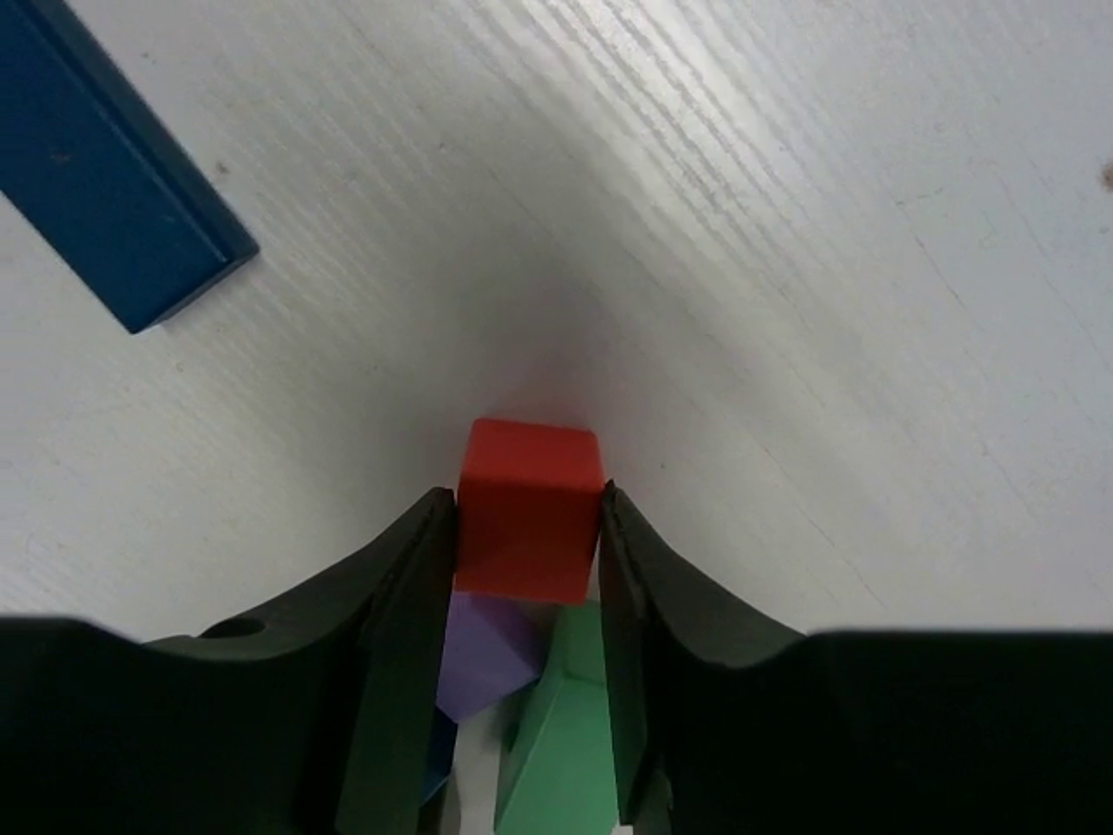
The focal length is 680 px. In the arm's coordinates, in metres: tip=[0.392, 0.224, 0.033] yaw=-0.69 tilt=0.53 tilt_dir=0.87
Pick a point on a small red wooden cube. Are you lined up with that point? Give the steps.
Small red wooden cube: at (531, 508)
Where the gripper would land: (528, 503)
Error right in the image ≈ 0.000 m
Error up in the image ≈ 0.003 m
Image right, in the arm's axes = (cos(yaw), sin(yaw)) = (cos(-0.69), sin(-0.69)) = (0.771, -0.637)
Image up, in the arm's axes = (-sin(yaw), cos(yaw)) = (0.637, 0.771)
Move = error right × image right + error up × image up = 0.000 × (0.771, -0.637) + 0.003 × (0.637, 0.771) = (0.002, 0.002) m
Goal = tip + move = (0.392, 0.224) + (0.002, 0.002) = (0.394, 0.226) m
Distance to move = √(0.002² + 0.002²) = 0.003 m
Lined up (within 0.02 m)? 0.003 < 0.02, so yes
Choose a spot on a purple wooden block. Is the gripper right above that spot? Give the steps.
Purple wooden block: at (487, 647)
Where the gripper would land: (528, 503)
Error right in the image ≈ -0.011 m
Error up in the image ≈ -0.044 m
Image right, in the arm's axes = (cos(yaw), sin(yaw)) = (cos(-0.69), sin(-0.69)) = (0.771, -0.637)
Image up, in the arm's axes = (-sin(yaw), cos(yaw)) = (0.637, 0.771)
Move = error right × image right + error up × image up = -0.011 × (0.771, -0.637) + (-0.044) × (0.637, 0.771) = (-0.037, -0.027) m
Goal = tip + move = (0.392, 0.224) + (-0.037, -0.027) = (0.355, 0.197) m
Distance to move = √((-0.037)² + (-0.027)²) = 0.046 m
Lined up (within 0.02 m)? 0.046 ≥ 0.02, so no
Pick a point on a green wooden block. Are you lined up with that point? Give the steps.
Green wooden block: at (560, 722)
Where the gripper would land: (528, 503)
Error right in the image ≈ 0.008 m
Error up in the image ≈ -0.055 m
Image right, in the arm's axes = (cos(yaw), sin(yaw)) = (cos(-0.69), sin(-0.69)) = (0.771, -0.637)
Image up, in the arm's axes = (-sin(yaw), cos(yaw)) = (0.637, 0.771)
Move = error right × image right + error up × image up = 0.008 × (0.771, -0.637) + (-0.055) × (0.637, 0.771) = (-0.029, -0.048) m
Goal = tip + move = (0.392, 0.224) + (-0.029, -0.048) = (0.363, 0.176) m
Distance to move = √((-0.029)² + (-0.048)²) = 0.056 m
Lined up (within 0.02 m)? 0.056 ≥ 0.02, so no
